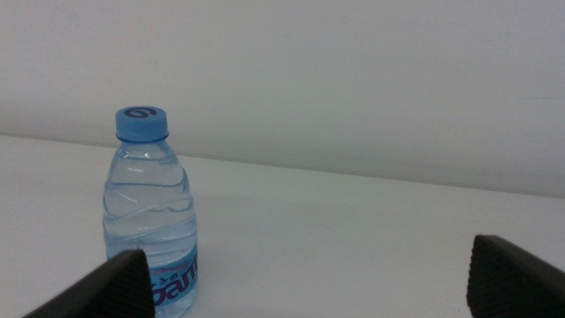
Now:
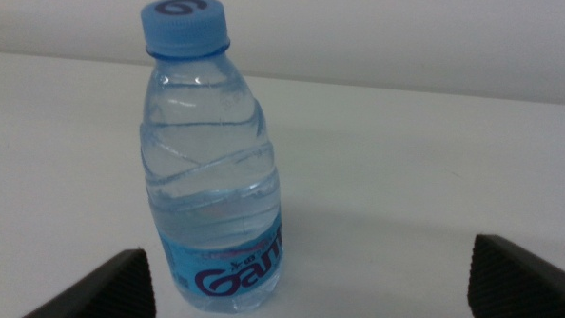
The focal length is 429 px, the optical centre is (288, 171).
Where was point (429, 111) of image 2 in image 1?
[317, 184]
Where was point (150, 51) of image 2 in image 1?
[118, 136]
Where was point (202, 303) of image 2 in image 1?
hidden
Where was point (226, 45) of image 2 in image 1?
[166, 135]
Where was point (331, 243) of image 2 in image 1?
[235, 275]
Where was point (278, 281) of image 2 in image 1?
[193, 301]
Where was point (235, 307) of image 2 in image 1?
[161, 317]
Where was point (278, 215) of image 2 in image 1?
[195, 247]
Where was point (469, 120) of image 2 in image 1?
[345, 191]
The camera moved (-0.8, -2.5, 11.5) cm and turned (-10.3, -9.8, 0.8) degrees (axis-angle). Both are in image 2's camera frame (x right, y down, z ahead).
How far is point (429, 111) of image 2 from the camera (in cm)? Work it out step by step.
In image 1: (317, 184)
Lens distortion: small
With the camera's turn undone = (317, 184) rotated by (10.3, 9.8, -0.8) degrees = (393, 105)
Shift in x = 393 - 429 = -36 px
Pixels from centre = 393 - 288 = 105 px
Depth = (focal length * move right - pixels from centre * move ahead) / shift = (429 * (-0.8) - 105 * 11.5) / (-36) = (-343.2 - 1207.5) / (-36) = -1550.7 / (-36) = 43.1 cm
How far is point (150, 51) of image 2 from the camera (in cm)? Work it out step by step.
In image 1: (118, 136)
Lens distortion: small
With the camera's turn undone = (118, 136) rotated by (10.3, 9.8, -0.8) degrees = (194, 62)
Shift in x = 194 - 150 = 44 px
Pixels from centre = 194 - 288 = -94 px
Depth = (focal length * move right - pixels from centre * move ahead) / shift = (429 * (-0.8) - (-94) * 11.5) / 44 = (-343.2 - (-1081)) / 44 = 737.8 / 44 = 16.8 cm
